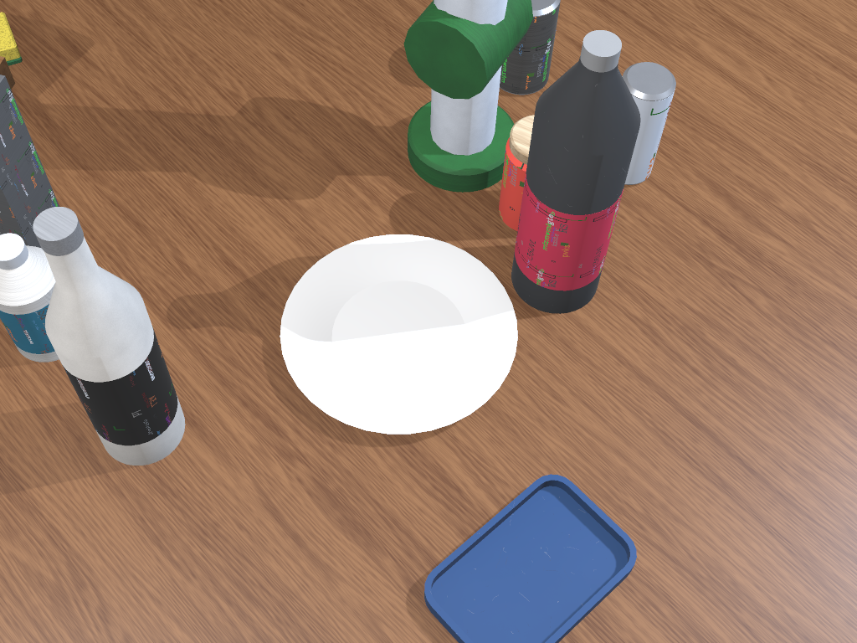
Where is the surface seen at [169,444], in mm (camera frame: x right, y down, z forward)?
(-232, 111, 967)

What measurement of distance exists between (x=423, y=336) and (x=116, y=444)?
30.2 cm

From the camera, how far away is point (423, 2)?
4.314 ft

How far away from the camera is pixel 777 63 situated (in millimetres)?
1270

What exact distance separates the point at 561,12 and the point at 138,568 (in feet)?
2.67

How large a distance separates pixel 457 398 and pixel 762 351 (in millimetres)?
305

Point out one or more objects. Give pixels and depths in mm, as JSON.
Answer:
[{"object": "plate", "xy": [398, 334], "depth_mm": 1048}]

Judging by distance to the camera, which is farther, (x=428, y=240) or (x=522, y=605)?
(x=428, y=240)

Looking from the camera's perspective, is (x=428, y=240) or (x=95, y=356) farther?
(x=428, y=240)

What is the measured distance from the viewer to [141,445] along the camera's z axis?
0.94 m

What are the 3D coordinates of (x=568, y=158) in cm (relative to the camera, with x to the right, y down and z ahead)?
(11.5, -13.3, 88.4)

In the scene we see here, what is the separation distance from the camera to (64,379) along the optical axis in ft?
3.34

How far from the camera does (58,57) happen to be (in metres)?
1.25

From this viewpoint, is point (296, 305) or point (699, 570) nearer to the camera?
point (699, 570)

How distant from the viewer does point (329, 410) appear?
0.99 metres

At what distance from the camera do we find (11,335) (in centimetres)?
100.1

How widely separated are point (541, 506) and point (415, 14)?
2.128 ft

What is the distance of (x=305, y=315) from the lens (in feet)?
3.44
